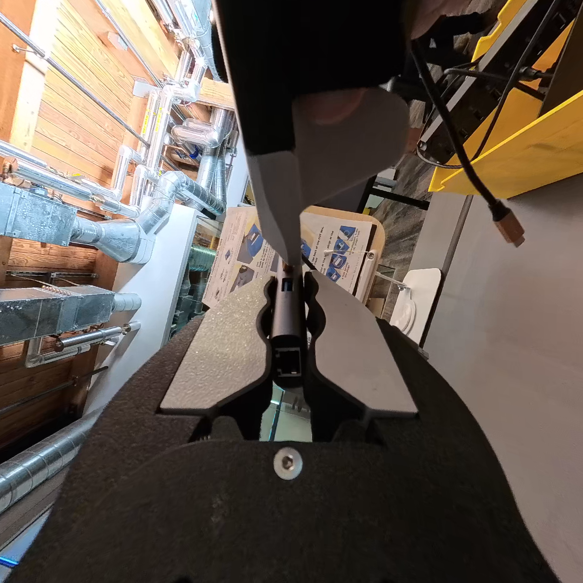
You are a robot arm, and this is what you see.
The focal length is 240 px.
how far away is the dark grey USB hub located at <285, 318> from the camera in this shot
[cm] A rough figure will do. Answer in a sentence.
The depth of the dark grey USB hub located at <285, 318> is 9 cm.
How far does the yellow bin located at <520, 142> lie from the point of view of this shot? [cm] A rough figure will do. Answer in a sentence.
The yellow bin located at <520, 142> sits 22 cm from the camera.
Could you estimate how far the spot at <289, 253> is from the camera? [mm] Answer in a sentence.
The z-distance from the camera to the spot at <289, 253> is 108 mm.
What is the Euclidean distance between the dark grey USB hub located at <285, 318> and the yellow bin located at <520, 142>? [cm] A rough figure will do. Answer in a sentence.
The dark grey USB hub located at <285, 318> and the yellow bin located at <520, 142> sit about 28 cm from each other.
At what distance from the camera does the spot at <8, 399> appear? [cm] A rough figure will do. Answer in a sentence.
The spot at <8, 399> has a depth from the camera of 241 cm.
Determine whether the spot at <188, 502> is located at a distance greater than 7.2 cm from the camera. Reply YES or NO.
NO
